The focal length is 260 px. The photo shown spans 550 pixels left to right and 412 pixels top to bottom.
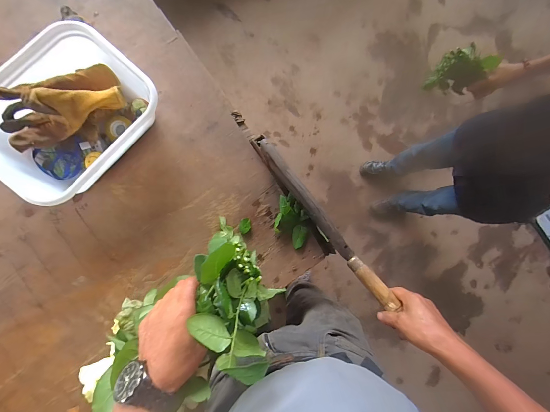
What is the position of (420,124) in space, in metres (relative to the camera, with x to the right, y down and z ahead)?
(0.755, -0.425, 1.358)

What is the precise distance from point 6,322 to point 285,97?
127.1 centimetres

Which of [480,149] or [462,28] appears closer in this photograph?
[480,149]

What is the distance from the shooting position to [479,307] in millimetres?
1408

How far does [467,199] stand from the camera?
33.38 inches

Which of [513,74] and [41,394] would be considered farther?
[513,74]

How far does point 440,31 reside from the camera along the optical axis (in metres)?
1.363

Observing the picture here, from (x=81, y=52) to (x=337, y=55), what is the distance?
120.7cm

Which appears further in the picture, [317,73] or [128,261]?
[317,73]

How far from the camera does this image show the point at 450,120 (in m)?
1.348

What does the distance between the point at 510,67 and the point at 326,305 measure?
26.34 inches

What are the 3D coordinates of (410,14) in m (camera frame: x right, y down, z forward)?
(0.730, -1.033, 1.406)

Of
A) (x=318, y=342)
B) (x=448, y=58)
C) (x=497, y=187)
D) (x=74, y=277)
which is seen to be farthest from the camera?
(x=497, y=187)

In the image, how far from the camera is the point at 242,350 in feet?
0.957

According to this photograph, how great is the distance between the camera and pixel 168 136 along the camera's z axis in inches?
22.32

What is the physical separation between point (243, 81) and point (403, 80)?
0.807 m

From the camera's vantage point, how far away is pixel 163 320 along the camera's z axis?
31.9cm

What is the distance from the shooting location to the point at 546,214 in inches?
17.61

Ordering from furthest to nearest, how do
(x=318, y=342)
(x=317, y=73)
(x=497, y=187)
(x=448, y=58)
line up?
(x=317, y=73) → (x=497, y=187) → (x=448, y=58) → (x=318, y=342)

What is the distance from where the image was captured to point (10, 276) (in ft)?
1.690

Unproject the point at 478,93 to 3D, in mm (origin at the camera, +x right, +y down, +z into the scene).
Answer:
(501, -276, 642)

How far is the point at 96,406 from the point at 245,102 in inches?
49.08

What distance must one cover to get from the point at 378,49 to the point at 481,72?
2.964 ft
